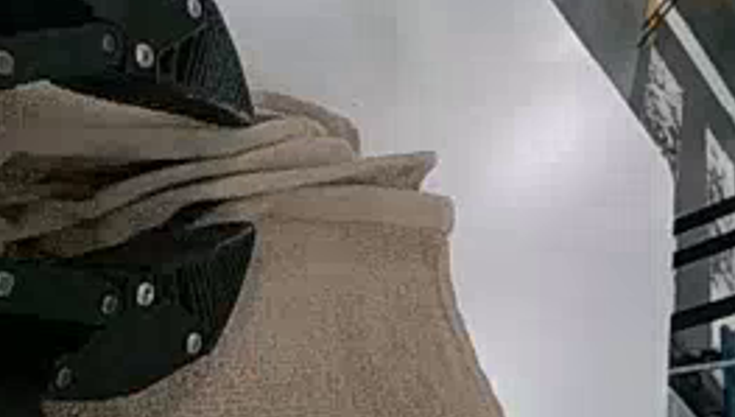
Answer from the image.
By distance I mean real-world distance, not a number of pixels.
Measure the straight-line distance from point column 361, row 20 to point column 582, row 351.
0.267 metres
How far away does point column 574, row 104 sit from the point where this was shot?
0.556 metres
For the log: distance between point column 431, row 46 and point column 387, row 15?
0.042 metres
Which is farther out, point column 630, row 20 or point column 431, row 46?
point column 630, row 20
